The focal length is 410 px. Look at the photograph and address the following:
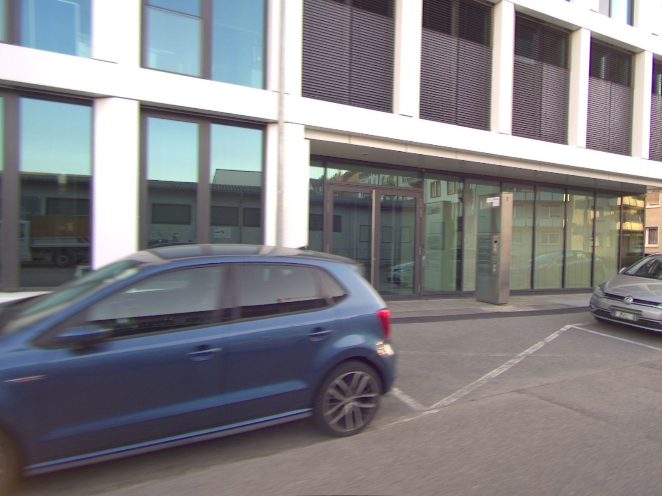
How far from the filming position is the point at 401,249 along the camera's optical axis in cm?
2724

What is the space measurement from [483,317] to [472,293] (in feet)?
7.53

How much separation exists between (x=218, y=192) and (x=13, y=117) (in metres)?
15.7

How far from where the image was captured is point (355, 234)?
2633cm

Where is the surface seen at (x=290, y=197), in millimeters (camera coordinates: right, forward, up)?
(-723, 7383, 874)

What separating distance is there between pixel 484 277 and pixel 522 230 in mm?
40975

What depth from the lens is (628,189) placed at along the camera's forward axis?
13.5 metres

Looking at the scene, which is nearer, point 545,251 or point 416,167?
point 416,167

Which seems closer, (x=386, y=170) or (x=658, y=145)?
(x=386, y=170)

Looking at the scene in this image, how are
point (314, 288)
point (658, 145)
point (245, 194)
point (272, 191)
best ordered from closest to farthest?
point (314, 288) → point (272, 191) → point (658, 145) → point (245, 194)

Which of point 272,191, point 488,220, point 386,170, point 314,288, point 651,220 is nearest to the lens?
point 314,288

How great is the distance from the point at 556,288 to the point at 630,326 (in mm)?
4958

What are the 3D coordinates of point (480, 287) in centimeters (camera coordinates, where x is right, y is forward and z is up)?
(368, 985, -92)

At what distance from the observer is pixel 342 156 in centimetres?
945

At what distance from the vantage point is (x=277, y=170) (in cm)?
711

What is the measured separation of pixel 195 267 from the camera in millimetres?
2859

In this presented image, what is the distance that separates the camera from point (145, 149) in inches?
264

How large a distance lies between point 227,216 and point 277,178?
1567 cm

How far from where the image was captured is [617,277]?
760cm

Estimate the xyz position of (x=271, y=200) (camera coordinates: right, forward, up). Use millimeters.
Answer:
(-1072, 7422, 822)

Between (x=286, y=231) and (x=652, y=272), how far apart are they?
7826mm

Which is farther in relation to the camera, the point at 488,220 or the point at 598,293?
the point at 488,220

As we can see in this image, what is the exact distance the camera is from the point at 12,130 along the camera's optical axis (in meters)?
6.14
